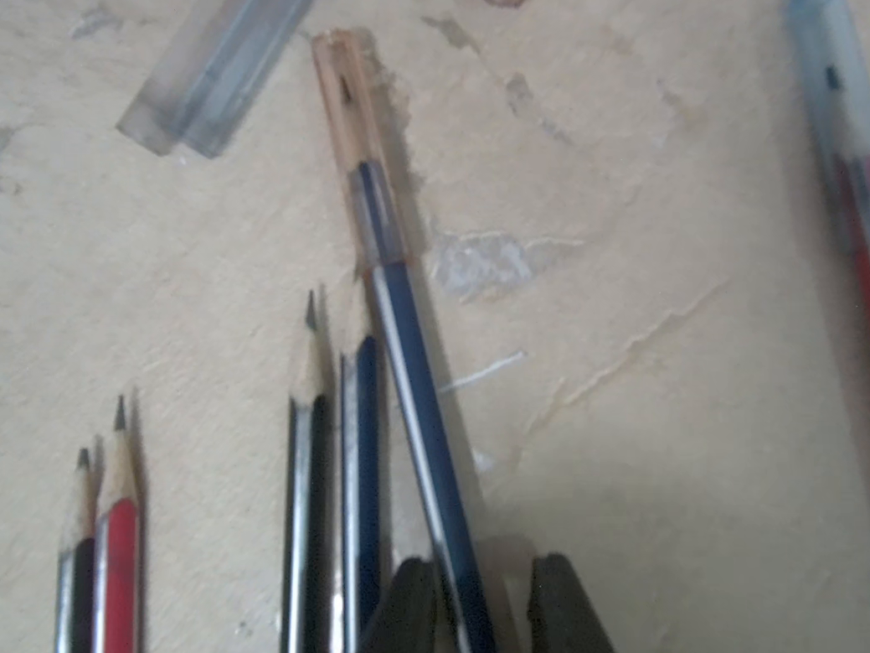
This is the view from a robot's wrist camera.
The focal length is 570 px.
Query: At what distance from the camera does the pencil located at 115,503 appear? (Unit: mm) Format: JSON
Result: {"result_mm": 108}
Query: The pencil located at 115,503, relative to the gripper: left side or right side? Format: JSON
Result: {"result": "left"}
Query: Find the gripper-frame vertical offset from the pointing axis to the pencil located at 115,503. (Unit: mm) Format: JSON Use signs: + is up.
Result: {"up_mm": 4}
